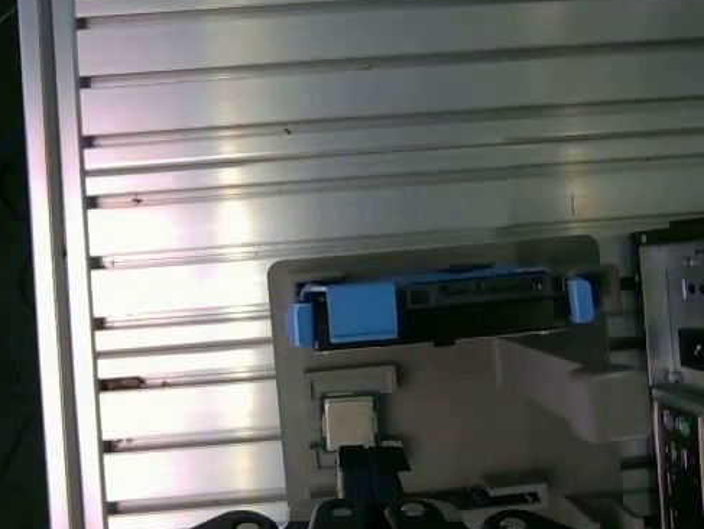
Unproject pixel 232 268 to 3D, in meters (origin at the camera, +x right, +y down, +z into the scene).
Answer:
(-0.079, 0.002, 0.374)

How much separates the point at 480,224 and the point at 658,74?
0.531 ft

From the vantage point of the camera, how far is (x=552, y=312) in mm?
226

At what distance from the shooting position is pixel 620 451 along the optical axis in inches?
15.20

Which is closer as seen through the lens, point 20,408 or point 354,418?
point 354,418

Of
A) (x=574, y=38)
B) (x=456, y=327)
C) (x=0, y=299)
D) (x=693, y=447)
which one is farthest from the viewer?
(x=0, y=299)

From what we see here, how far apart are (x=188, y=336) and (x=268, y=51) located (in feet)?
0.64

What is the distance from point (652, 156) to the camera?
0.39 metres

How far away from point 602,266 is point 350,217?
156 mm

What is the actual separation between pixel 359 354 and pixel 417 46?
0.682ft

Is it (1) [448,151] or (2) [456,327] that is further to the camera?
(1) [448,151]

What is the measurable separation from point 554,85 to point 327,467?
11.51 inches

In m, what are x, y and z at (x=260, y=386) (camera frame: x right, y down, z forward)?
(-0.060, 0.080, 0.373)

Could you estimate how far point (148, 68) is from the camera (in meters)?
0.37

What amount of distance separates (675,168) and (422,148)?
173mm

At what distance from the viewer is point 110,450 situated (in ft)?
1.22

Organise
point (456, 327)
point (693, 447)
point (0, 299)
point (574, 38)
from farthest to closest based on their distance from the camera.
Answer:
point (0, 299) > point (574, 38) > point (693, 447) > point (456, 327)

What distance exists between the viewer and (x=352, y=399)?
0.36 m

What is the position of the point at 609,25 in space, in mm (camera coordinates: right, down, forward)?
(175, -163, 391)

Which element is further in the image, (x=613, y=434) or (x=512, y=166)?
(x=512, y=166)

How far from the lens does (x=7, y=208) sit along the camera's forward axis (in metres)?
1.17

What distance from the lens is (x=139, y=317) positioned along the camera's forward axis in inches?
14.61

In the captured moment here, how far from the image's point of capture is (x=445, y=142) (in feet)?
1.26
